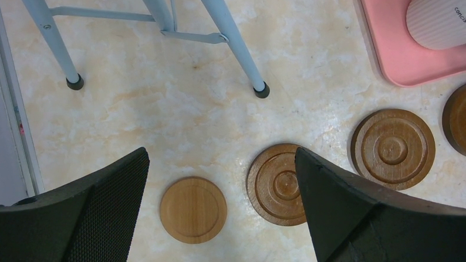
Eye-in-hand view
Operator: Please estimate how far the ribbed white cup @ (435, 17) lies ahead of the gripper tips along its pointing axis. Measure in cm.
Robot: 20.8 cm
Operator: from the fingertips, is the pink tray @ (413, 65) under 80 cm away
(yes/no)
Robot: yes
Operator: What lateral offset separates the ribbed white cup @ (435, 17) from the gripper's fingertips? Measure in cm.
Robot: right by 25.6 cm
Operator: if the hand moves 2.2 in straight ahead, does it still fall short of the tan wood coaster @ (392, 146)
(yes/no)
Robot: yes
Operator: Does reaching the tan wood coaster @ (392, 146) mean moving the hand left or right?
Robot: right
